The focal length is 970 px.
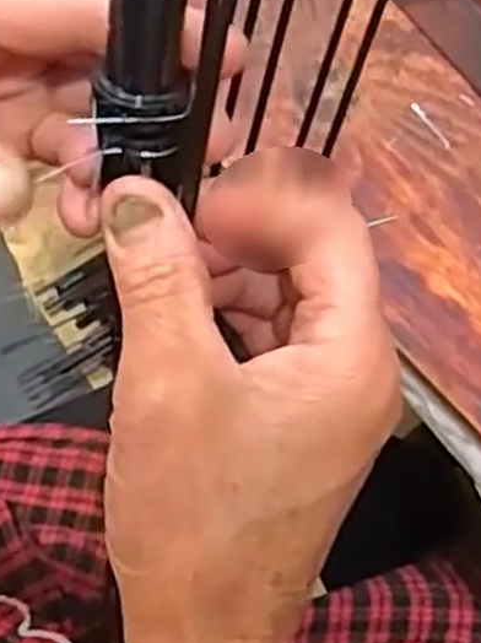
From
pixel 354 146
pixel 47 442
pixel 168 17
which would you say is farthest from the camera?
pixel 47 442

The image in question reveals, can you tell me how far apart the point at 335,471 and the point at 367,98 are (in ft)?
0.775

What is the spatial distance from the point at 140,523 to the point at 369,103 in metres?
0.258

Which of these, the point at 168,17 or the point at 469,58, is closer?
the point at 168,17

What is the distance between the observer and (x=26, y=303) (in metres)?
1.238

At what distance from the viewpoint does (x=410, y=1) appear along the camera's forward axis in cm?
43.1

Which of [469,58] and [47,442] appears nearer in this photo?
[469,58]

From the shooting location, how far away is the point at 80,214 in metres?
0.267

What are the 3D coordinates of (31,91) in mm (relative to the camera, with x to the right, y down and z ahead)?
(-60, -66, 282)

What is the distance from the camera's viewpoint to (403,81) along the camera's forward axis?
427 mm

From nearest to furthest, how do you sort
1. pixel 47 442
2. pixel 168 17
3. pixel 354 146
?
pixel 168 17
pixel 354 146
pixel 47 442

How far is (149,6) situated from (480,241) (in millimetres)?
219

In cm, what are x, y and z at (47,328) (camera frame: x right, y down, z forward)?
(-23.2, 0.6, 121.0)

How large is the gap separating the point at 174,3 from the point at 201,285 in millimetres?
68

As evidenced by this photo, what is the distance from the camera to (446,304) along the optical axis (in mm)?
385

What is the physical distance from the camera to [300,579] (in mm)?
234

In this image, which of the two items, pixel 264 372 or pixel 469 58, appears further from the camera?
pixel 469 58

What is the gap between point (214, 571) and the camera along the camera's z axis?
22.1 cm

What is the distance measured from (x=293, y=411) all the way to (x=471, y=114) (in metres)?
0.237

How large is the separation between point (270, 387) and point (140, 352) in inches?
1.25

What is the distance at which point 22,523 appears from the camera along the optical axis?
522mm

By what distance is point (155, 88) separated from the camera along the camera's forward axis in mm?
233

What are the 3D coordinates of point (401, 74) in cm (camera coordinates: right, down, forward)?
(7.3, -11.2, 42.8)
